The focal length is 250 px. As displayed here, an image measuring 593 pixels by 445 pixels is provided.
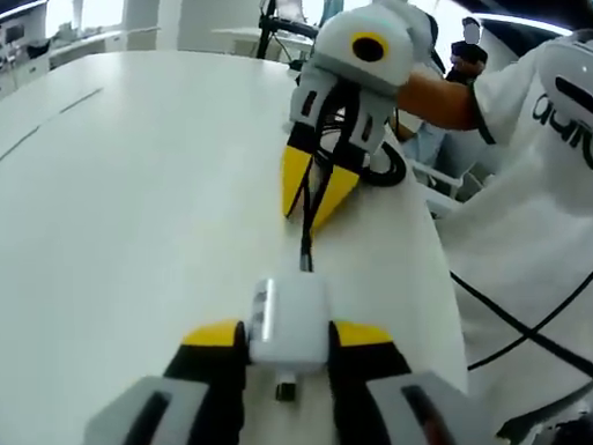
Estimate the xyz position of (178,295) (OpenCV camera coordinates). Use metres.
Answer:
(-0.069, 0.044, 0.128)

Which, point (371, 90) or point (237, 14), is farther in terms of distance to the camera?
point (237, 14)

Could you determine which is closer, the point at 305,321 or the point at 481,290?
the point at 305,321

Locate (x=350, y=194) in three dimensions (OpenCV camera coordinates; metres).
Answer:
(0.053, -0.027, 0.233)

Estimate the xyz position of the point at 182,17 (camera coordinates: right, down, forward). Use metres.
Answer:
(-2.180, -3.979, 3.084)

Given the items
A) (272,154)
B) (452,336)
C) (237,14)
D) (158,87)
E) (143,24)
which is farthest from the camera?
(237,14)

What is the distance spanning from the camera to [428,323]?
0.152 meters

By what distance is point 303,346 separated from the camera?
9.1cm

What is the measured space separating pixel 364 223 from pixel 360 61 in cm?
13.3

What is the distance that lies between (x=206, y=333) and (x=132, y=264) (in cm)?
8.3

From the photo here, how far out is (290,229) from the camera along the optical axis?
0.185 metres

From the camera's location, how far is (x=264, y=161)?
238 mm

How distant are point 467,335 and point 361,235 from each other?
165 mm

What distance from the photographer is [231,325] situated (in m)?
0.097

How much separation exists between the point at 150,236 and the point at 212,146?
5.02 inches

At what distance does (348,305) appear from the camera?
0.496 ft

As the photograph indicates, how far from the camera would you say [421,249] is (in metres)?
0.205

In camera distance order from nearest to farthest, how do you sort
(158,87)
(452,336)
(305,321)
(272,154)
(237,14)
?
(305,321) → (452,336) → (272,154) → (158,87) → (237,14)

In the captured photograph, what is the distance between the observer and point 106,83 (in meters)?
0.327

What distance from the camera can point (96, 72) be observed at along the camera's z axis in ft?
1.262

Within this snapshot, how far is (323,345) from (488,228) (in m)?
0.269

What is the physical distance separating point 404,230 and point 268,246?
0.428 ft

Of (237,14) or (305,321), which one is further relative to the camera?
(237,14)
